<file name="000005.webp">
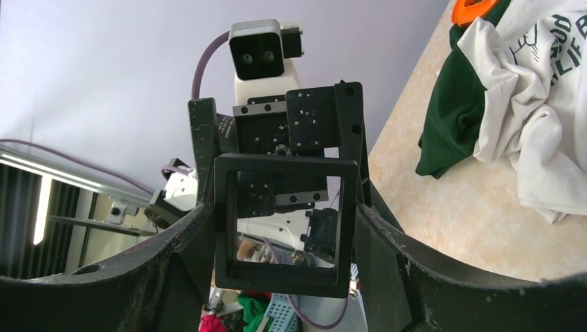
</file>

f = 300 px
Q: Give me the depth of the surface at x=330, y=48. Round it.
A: Somewhere near 73 cm.
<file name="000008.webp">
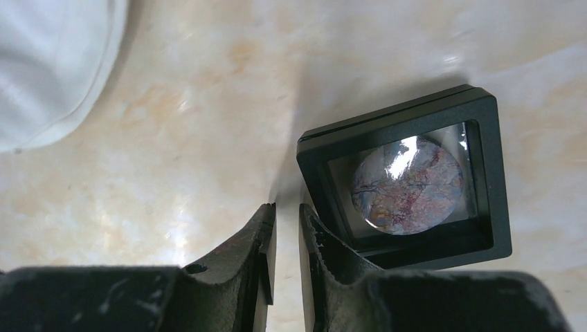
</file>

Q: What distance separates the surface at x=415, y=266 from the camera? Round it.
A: Roughly 13 cm.
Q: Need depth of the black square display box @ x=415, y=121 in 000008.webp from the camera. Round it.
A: Roughly 10 cm from the viewpoint.
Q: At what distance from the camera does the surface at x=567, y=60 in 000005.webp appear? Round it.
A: Around 33 cm.
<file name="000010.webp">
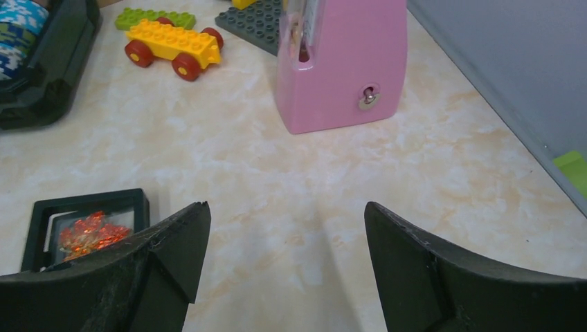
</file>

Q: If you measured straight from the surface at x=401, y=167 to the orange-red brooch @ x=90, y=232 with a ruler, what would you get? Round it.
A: roughly 24 cm
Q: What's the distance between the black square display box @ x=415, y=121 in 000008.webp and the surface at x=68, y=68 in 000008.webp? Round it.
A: Best guess: 15 cm.
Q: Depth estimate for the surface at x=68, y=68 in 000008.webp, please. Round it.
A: It's about 14 cm away.
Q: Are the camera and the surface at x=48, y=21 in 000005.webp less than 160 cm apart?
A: Yes
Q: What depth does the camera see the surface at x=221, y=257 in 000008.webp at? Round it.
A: About 8 cm from the camera.
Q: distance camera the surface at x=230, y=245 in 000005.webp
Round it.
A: Looks like 15 cm.
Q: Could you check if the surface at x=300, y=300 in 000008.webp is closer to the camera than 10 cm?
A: No
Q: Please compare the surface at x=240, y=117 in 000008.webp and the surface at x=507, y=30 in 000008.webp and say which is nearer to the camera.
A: The surface at x=507, y=30 in 000008.webp is the nearer one.
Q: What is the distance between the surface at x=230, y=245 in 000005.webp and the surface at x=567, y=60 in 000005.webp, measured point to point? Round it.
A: It comes to 42 cm.
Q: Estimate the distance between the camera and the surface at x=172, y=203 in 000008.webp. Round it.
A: Roughly 17 cm.
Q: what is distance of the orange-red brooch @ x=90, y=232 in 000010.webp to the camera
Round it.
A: The camera is 21 cm from the orange-red brooch @ x=90, y=232 in 000010.webp.
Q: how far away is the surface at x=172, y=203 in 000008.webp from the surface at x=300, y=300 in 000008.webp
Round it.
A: I'd say 10 cm.
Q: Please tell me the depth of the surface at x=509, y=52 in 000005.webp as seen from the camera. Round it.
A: 37 cm, roughly.
